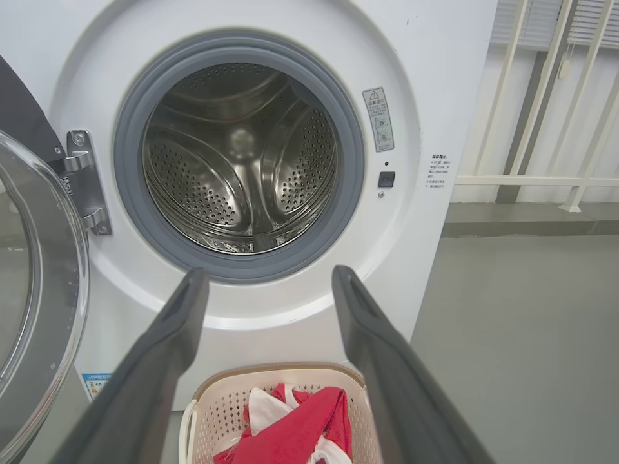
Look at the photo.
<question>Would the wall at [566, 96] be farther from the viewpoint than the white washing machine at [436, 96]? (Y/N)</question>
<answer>Y.</answer>
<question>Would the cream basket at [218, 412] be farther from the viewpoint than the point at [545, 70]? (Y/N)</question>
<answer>N.</answer>
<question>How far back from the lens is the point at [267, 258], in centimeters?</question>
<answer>Around 48.2 cm.</answer>
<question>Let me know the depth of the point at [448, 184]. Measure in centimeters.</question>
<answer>Around 43.6 cm.</answer>
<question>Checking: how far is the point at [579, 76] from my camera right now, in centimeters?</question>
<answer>Around 129.4 cm.</answer>
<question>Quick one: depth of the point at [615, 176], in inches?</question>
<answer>Around 56.4 in.</answer>
